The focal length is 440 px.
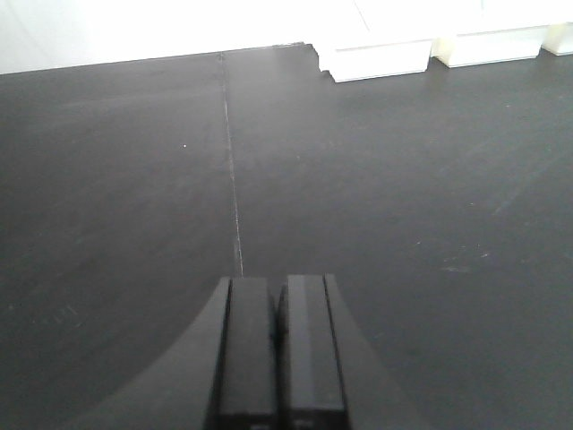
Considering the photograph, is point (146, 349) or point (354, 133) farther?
point (354, 133)

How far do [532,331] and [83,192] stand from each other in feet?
1.272

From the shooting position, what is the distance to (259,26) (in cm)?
76.3

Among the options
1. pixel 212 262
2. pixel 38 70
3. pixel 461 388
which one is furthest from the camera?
pixel 38 70

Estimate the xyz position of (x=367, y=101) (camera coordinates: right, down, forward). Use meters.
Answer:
(0.114, -0.116, 0.551)

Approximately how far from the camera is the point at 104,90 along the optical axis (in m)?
0.654

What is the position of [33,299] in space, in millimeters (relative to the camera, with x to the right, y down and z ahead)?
(-173, 75, 318)

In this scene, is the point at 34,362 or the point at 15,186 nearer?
the point at 34,362

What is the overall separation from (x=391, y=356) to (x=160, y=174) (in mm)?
288

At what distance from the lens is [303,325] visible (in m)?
0.091

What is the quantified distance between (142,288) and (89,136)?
282 millimetres

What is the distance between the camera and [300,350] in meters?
0.084

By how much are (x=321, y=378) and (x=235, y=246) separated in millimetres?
276

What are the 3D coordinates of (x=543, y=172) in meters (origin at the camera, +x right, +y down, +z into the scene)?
(0.240, -0.020, 0.401)

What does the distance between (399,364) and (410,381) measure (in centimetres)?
1.1

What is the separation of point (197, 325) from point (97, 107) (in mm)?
581

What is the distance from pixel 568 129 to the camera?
0.458 metres

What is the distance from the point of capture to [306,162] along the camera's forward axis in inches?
17.53

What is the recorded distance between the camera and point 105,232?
0.377 metres

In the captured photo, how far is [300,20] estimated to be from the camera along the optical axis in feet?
2.486

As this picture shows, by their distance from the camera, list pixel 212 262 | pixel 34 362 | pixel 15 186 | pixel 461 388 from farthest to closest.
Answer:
pixel 15 186
pixel 212 262
pixel 34 362
pixel 461 388

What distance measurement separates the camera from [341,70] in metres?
0.599

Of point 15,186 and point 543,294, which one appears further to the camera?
point 15,186
